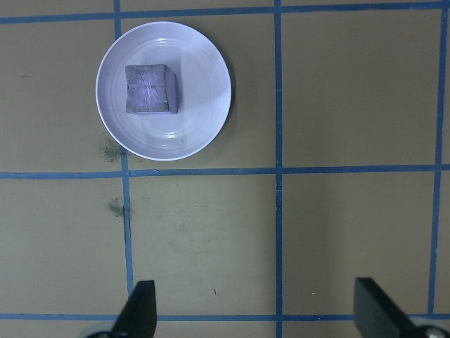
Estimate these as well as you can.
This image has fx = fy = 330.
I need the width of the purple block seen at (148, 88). about 7.4 centimetres
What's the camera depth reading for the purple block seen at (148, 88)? about 43.5 centimetres
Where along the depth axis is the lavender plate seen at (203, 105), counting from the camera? about 49.4 centimetres
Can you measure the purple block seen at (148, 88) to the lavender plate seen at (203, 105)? about 9.1 centimetres
